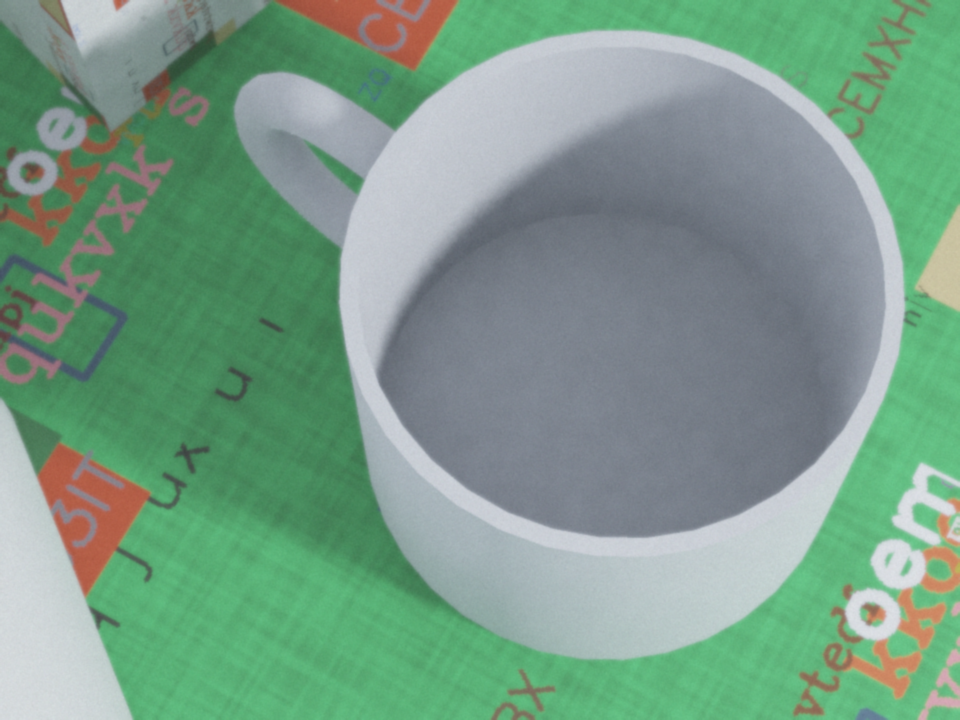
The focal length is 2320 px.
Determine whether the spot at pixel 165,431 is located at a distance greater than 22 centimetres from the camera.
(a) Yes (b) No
a
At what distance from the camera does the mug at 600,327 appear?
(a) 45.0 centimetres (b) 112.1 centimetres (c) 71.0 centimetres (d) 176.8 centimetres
a
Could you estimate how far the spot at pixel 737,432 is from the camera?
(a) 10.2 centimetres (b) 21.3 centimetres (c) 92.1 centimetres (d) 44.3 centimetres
d
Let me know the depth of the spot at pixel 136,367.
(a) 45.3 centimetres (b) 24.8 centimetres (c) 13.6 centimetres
a
